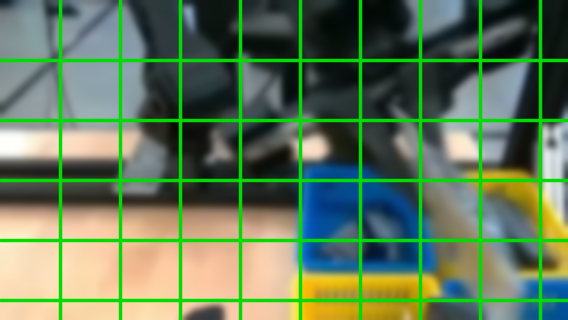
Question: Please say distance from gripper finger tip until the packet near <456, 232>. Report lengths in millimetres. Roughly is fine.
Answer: 154 millimeters

